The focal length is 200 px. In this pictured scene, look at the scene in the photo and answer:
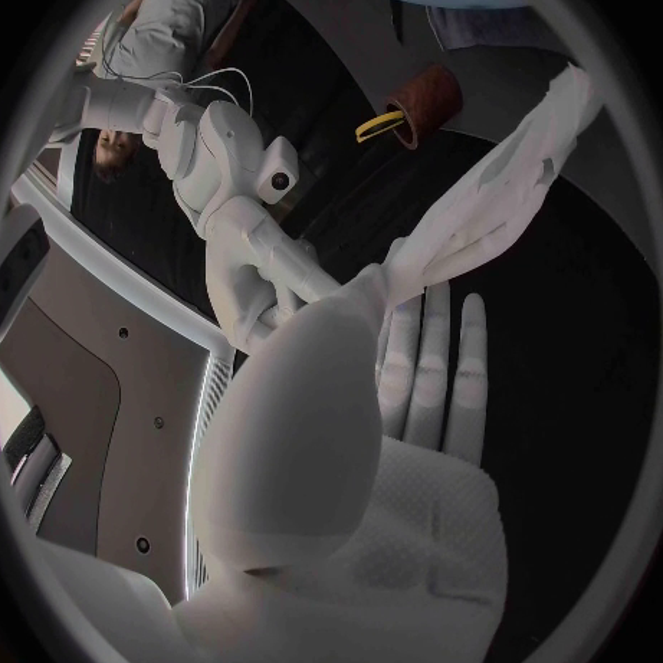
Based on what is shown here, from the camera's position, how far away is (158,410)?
3.132 ft

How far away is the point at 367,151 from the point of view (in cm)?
97.2

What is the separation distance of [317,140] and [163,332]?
5.017 ft

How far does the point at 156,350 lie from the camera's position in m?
1.07

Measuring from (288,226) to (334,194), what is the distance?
1.162 ft

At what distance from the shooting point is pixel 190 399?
119.3cm

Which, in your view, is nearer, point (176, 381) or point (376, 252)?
point (376, 252)

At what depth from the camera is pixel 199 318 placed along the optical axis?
1479mm

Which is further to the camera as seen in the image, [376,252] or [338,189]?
[338,189]

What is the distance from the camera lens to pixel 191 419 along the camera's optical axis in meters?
1.14

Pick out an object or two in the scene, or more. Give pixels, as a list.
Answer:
- mask (486, 204)

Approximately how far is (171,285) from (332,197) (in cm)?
137.7

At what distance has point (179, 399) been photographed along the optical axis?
3.657 ft

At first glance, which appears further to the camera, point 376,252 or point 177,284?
point 177,284

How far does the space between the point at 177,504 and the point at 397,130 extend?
5.547 ft

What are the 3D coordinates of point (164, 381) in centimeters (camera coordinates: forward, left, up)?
(106.0, 119.3, -28.5)

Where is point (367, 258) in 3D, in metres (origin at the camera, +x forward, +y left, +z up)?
(0.845, -0.162, 0.266)

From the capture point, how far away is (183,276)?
1236 mm
